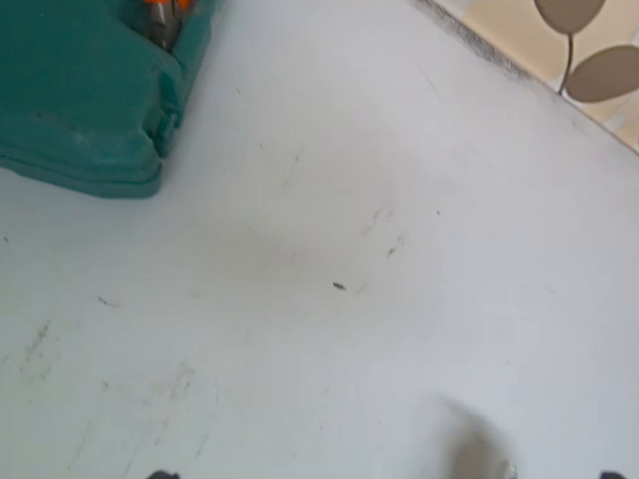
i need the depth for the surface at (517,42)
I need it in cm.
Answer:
44cm
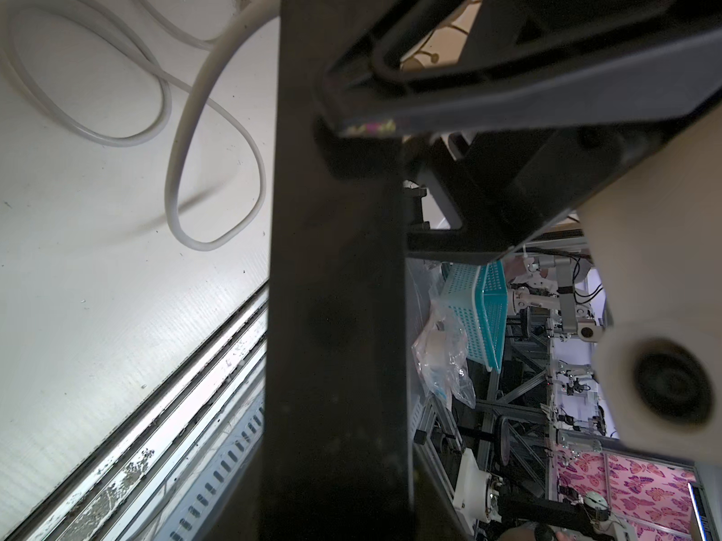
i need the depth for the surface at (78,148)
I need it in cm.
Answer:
24cm
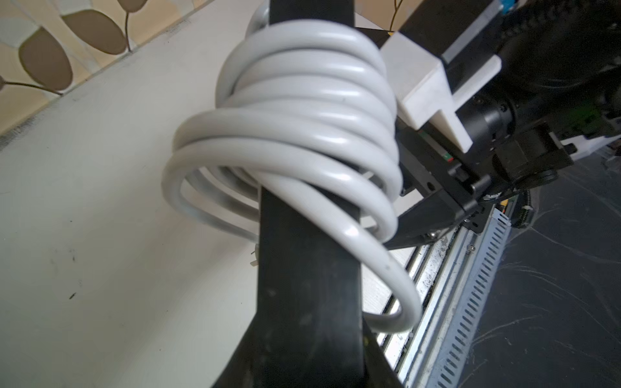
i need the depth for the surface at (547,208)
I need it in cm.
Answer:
43cm
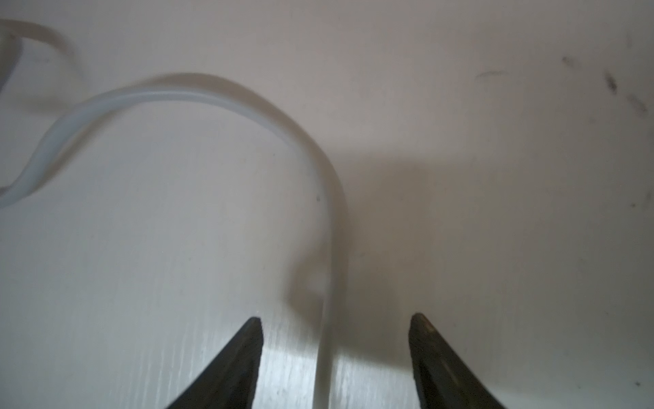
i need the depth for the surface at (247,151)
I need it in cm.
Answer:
12cm
